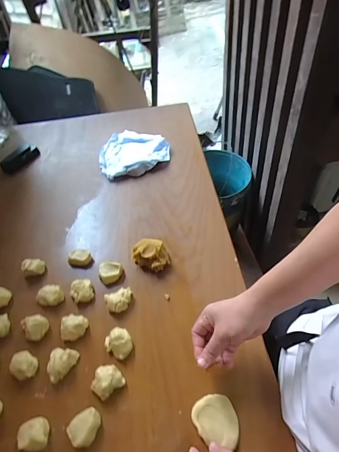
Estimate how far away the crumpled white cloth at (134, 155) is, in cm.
81.1
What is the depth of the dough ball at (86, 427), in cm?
44.4
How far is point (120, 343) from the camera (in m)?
0.50
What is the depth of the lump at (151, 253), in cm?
60.8
